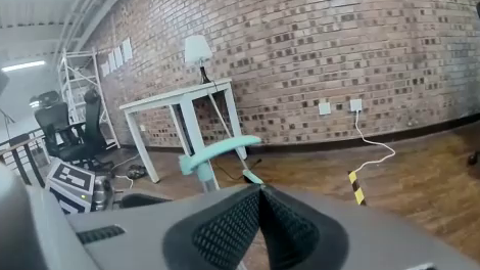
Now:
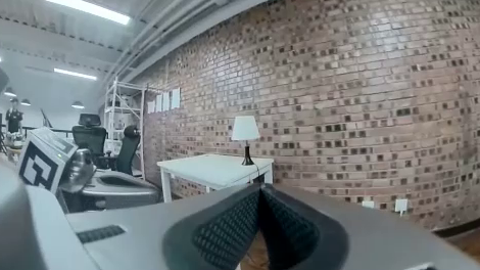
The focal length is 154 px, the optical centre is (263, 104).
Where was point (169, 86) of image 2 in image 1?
[118, 40]
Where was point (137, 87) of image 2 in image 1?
[87, 53]
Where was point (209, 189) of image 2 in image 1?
[178, 126]
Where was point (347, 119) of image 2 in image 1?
[294, 27]
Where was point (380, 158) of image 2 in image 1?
[329, 60]
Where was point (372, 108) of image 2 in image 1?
[317, 16]
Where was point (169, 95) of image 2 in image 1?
[120, 49]
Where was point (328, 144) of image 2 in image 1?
[279, 54]
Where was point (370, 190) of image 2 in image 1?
[324, 93]
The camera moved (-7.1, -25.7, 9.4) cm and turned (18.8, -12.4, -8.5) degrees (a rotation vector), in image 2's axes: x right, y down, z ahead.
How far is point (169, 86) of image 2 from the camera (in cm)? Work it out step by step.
Match in image 1: (118, 40)
Lens distortion: too large to triangulate
Depth by eye ≈ 217.7 cm
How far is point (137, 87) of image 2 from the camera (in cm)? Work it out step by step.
Match in image 1: (87, 53)
Lens distortion: too large to triangulate
Depth by eye ≈ 251.6 cm
